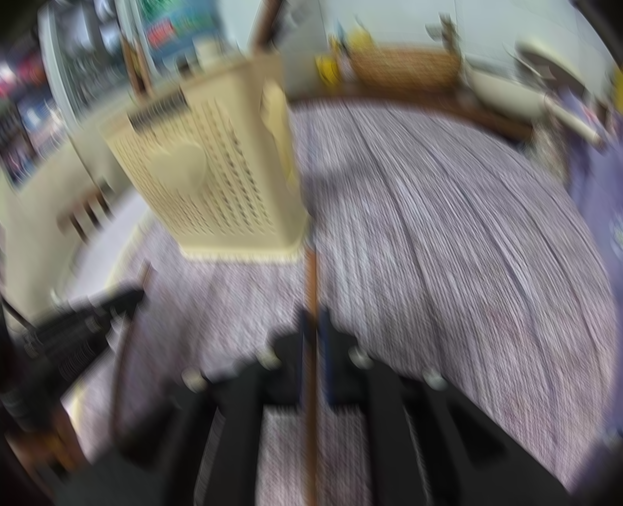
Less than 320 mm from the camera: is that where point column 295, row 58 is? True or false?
false
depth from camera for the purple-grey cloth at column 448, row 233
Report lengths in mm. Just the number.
187
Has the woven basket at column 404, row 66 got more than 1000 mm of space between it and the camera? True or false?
false
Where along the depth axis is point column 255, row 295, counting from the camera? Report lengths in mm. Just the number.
180
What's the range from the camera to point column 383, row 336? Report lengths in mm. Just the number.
142
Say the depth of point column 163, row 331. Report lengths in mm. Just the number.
169
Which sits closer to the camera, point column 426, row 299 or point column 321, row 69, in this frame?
point column 426, row 299
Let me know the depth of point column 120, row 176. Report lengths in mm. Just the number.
688
